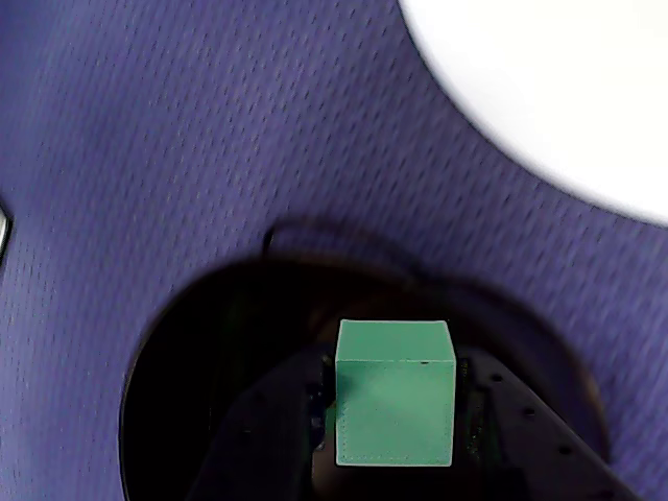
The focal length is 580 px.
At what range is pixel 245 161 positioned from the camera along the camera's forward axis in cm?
27.1

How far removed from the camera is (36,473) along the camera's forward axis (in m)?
0.333

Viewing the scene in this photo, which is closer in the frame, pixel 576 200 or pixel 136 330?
pixel 576 200

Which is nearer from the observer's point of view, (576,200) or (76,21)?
(576,200)

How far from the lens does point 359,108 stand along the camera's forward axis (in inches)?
9.76

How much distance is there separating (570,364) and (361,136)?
0.434 ft

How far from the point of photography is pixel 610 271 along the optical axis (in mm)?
209

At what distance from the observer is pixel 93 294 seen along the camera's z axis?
30.8cm

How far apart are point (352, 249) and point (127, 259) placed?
0.451 ft

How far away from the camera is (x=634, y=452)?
0.659 ft

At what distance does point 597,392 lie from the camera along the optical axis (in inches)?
8.28

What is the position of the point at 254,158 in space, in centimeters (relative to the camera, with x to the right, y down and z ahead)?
(-5.9, -4.3, 26.9)

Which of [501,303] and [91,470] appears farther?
[91,470]

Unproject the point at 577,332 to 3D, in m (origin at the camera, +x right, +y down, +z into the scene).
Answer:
(0.081, 0.034, 0.215)

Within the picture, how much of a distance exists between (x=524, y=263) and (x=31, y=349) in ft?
1.068

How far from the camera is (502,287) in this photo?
0.231 metres

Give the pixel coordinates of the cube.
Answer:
(396,391)

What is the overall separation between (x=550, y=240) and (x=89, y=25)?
29.6 centimetres
